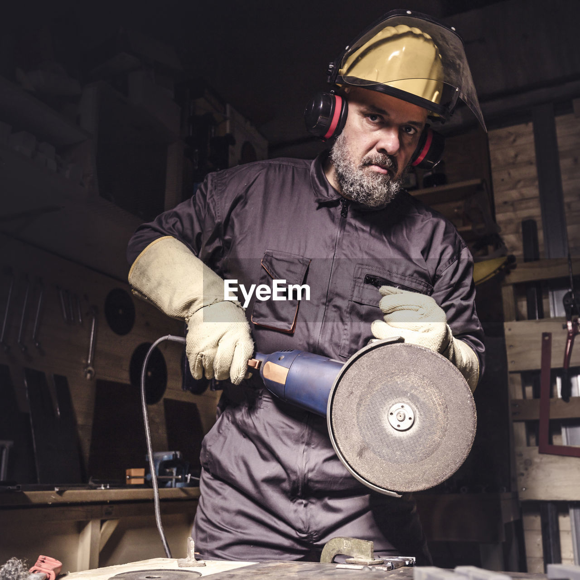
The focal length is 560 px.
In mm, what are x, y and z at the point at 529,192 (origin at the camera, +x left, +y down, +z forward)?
(-1202, -488, 2834)

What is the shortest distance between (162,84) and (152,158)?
1.04ft

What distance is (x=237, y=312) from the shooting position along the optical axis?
1.08 meters

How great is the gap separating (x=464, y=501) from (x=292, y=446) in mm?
1354

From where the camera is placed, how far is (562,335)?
249cm

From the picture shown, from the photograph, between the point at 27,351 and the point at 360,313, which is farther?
the point at 27,351

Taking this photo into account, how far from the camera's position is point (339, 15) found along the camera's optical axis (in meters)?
2.28

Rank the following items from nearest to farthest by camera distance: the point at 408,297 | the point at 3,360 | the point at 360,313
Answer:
the point at 408,297 → the point at 360,313 → the point at 3,360

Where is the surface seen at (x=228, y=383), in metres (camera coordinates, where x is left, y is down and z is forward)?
(0.13, 0.20, 1.18)

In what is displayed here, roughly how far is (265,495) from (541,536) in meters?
1.94

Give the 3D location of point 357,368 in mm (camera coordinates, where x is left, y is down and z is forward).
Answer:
(-99, 115, 833)

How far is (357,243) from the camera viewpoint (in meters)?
1.24

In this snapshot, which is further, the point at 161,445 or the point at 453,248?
the point at 161,445

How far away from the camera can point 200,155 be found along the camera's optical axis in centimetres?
251

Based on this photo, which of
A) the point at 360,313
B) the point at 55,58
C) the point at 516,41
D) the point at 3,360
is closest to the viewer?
the point at 360,313

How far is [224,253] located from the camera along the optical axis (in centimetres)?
129

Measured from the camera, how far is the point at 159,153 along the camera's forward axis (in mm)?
2441

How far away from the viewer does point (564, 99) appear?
9.30 feet

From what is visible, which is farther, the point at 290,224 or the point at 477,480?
the point at 477,480

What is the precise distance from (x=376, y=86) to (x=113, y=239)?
45.8 inches

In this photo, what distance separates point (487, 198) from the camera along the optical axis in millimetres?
2504

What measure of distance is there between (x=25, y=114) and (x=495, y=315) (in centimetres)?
217

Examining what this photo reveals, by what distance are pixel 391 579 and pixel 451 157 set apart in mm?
2548
